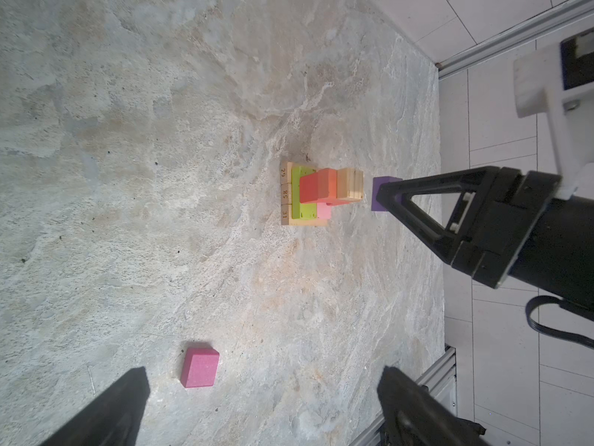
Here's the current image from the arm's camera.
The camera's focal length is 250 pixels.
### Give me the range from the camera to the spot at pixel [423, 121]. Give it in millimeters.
It's about 657 millimeters away.

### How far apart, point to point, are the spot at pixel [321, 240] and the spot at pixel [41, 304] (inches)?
Around 12.4 inches.

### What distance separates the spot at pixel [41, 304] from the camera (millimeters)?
About 156 millimeters.

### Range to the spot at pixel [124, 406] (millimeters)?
The spot at pixel [124, 406] sits about 66 millimeters away.

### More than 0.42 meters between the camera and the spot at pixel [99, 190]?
no

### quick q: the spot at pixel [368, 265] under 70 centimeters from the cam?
yes

